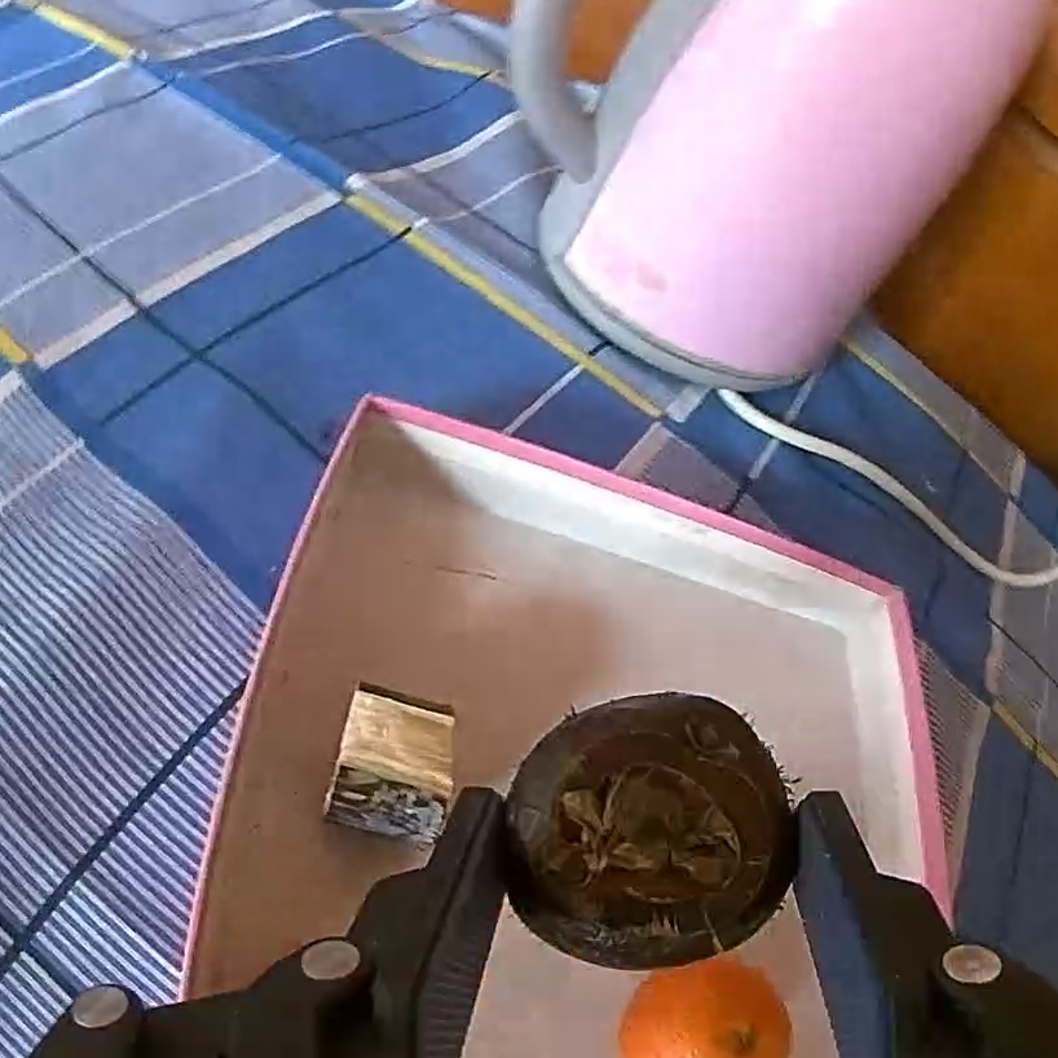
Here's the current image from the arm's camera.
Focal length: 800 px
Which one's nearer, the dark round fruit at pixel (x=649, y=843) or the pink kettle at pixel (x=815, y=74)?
dark round fruit

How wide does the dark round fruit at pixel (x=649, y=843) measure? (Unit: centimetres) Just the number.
3.8

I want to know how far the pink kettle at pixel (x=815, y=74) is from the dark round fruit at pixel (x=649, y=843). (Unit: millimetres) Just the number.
241

